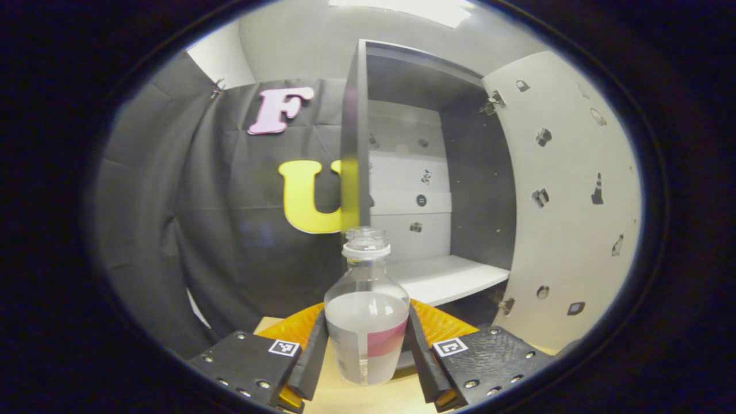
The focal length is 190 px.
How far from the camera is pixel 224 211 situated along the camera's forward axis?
588 millimetres

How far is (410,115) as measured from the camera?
2.011ft

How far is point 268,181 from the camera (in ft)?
2.147

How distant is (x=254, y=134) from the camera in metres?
0.657

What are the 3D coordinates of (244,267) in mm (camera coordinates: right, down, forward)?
(-502, 261, 596)

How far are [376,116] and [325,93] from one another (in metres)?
0.440

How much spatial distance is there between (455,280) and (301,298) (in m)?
0.598

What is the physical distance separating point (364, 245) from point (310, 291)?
0.684 metres

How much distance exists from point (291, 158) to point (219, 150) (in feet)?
1.260

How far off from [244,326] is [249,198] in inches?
27.08

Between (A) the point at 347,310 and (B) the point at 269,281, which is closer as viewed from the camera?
(A) the point at 347,310

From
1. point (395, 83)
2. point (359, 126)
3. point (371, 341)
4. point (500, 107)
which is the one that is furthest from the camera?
point (395, 83)

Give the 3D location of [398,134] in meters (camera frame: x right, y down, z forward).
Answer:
(0.112, -0.309, 0.599)

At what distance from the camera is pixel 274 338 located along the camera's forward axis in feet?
0.238

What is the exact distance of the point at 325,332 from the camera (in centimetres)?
10.0

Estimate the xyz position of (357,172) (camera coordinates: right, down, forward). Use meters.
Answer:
(-0.013, -0.059, 0.245)

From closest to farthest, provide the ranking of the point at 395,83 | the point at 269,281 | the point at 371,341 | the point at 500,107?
the point at 371,341
the point at 500,107
the point at 395,83
the point at 269,281

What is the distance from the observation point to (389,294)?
0.344 ft

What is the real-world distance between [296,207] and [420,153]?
0.511m

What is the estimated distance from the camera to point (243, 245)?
60.2 centimetres

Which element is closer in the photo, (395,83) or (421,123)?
(395,83)

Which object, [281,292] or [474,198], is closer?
[474,198]

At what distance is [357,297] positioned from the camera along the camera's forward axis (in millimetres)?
101
